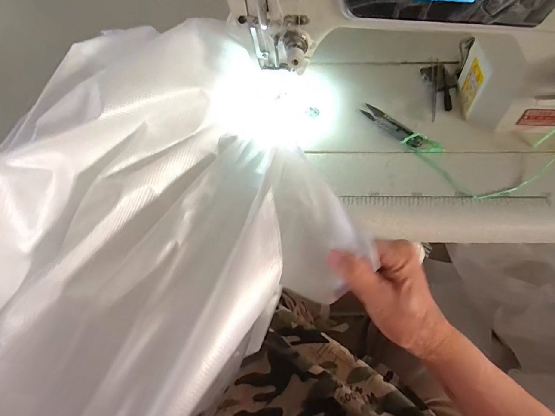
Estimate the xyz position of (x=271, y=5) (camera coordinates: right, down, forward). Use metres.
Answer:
(-0.004, -0.191, 0.321)

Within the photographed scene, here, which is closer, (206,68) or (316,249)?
(316,249)

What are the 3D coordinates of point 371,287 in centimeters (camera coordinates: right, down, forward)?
(7.5, 6.3, 26.1)

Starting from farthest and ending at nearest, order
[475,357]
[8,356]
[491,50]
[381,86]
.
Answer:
[381,86], [491,50], [8,356], [475,357]

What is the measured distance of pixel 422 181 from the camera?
0.384 meters

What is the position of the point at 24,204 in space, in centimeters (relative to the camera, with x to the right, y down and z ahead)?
(-22.7, -0.3, 33.4)

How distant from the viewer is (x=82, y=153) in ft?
1.165

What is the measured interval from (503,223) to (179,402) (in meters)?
0.358

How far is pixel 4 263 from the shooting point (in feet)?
1.053

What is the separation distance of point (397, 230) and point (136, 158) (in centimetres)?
28.6

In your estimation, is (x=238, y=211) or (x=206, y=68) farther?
(x=206, y=68)

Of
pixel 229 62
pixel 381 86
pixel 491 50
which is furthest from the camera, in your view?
pixel 381 86

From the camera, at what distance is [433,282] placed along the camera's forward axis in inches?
34.99

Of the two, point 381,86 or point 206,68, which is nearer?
point 206,68

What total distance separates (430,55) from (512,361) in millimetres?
726

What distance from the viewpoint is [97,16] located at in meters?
0.709

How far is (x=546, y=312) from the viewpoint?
2.043ft

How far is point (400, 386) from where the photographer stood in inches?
16.95

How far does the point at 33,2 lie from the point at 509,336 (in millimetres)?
1141

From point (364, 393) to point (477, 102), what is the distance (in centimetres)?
38.7

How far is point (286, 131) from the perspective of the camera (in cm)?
42.2

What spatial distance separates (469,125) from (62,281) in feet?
1.567

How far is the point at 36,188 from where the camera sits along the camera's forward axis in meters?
0.339
